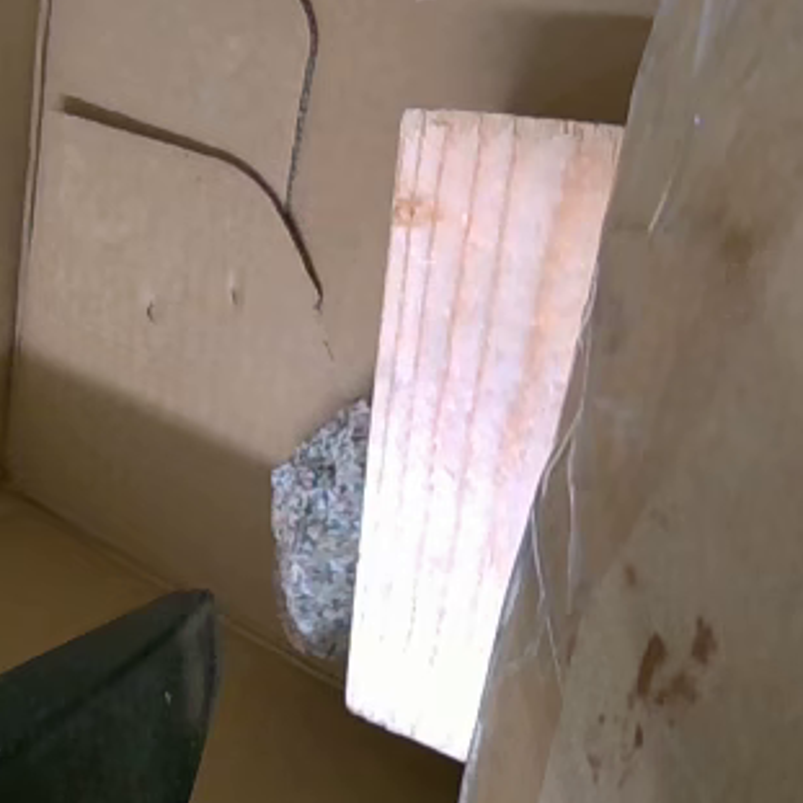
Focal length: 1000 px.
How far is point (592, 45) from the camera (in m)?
0.201
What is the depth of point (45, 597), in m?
0.278
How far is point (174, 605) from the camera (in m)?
0.098
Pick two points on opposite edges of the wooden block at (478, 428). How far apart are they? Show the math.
True size ≈ 12.4 cm
Endpoints: (444, 753), (512, 117)
Size in the image = √((512 − 444)² + (753 − 117)²) = 640 px
